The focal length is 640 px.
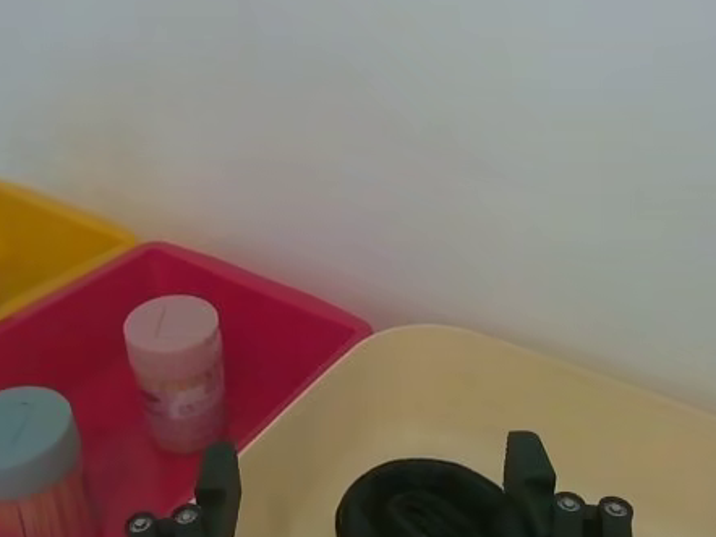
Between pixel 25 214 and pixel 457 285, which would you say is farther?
pixel 25 214

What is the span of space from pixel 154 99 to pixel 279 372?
8.19 inches

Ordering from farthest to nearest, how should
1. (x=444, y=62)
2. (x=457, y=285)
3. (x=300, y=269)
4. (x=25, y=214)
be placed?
(x=25, y=214)
(x=300, y=269)
(x=457, y=285)
(x=444, y=62)

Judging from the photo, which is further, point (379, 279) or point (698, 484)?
point (379, 279)

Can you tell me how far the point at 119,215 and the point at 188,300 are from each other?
20.3cm

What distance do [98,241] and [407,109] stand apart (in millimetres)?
239

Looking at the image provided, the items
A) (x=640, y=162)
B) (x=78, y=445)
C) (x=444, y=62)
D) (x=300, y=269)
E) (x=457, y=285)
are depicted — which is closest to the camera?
(x=78, y=445)

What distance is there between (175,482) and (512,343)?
0.209m

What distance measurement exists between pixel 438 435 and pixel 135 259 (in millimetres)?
224

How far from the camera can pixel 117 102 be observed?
0.464 metres

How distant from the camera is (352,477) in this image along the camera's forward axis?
1.155ft

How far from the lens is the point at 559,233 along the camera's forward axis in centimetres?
33.8

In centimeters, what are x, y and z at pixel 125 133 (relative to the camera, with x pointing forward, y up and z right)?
(47.4, 10.0, -17.2)

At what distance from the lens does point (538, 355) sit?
13.23 inches

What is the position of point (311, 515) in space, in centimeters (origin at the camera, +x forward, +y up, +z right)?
(33.0, -13.1, -2.4)

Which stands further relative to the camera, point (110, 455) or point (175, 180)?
point (175, 180)

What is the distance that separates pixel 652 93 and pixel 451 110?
96 millimetres

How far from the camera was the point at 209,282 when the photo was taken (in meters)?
0.409

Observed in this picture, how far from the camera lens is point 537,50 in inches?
12.11

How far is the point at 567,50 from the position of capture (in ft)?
0.987

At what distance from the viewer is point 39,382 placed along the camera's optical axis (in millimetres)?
373

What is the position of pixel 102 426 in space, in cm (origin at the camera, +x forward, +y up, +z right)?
(37.6, -9.5, -15.4)

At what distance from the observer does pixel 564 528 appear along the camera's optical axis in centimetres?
13.8
